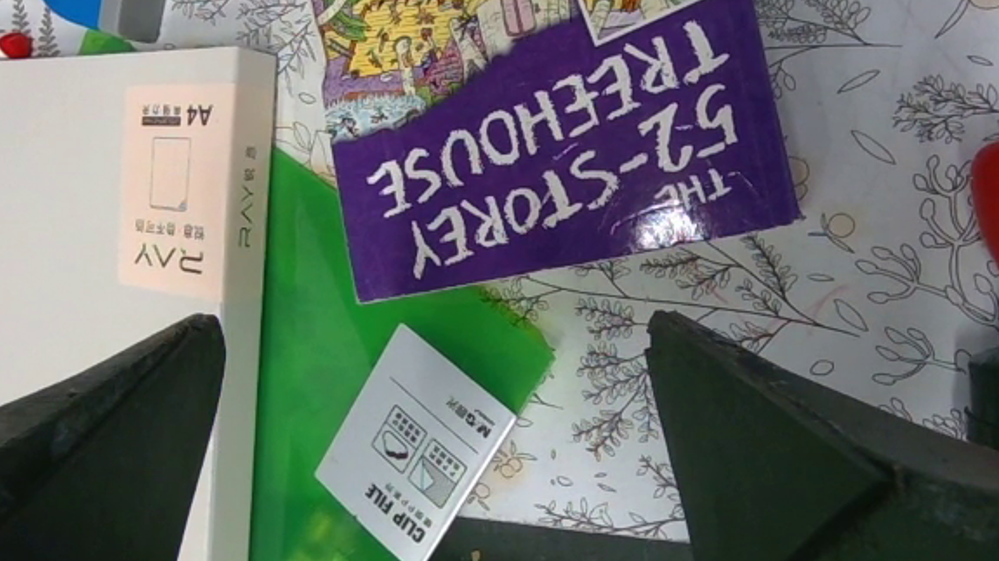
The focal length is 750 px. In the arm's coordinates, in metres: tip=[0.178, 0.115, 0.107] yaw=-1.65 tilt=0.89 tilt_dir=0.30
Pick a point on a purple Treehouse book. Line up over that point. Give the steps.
Purple Treehouse book: pixel (551, 113)
Going straight down, the gripper lands at: (574, 273)
Gap right in the picture ≈ 0.000 m
Gap up in the picture ≈ 0.050 m
Picture right, in the arm's axes = (cos(yaw), sin(yaw)) = (cos(-1.65), sin(-1.65)) = (-0.079, -0.997)
Picture up, in the arm's axes = (-sin(yaw), cos(yaw)) = (0.997, -0.079)
Move = gap right × picture right + gap up × picture up = 0.000 × (-0.079, -0.997) + 0.050 × (0.997, -0.079) = (0.050, -0.004) m
Goal = tip + move = (0.178, 0.115) + (0.050, -0.004) = (0.228, 0.111) m
Length of the move = √(0.050² + (-0.004)²) = 0.050 m
Lined up already (within 0.02 m)? 0.050 ≥ 0.02, so no
